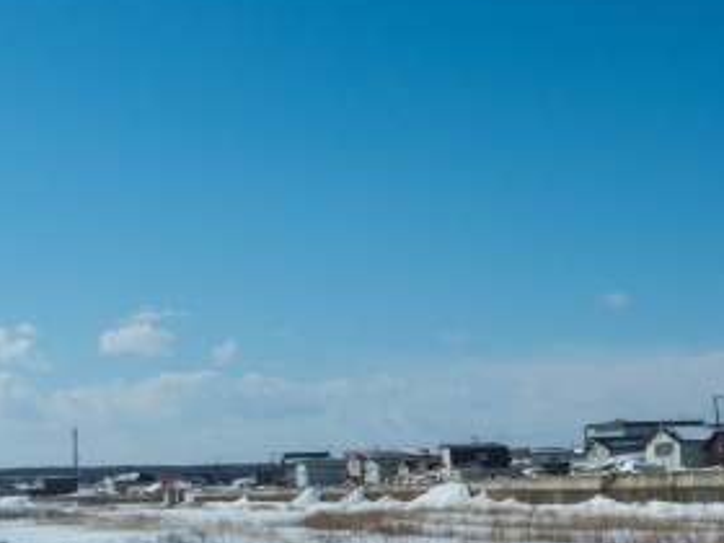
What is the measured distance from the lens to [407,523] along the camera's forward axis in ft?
129

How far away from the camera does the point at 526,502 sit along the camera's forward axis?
53.4 metres

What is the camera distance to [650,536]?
88.3 feet

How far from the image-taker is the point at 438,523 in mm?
39845

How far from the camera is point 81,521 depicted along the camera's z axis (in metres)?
50.2

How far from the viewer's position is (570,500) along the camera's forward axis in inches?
2046

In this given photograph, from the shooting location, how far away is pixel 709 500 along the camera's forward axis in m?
43.5

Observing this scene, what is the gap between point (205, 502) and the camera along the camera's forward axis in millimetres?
75584

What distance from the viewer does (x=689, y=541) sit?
2462 centimetres
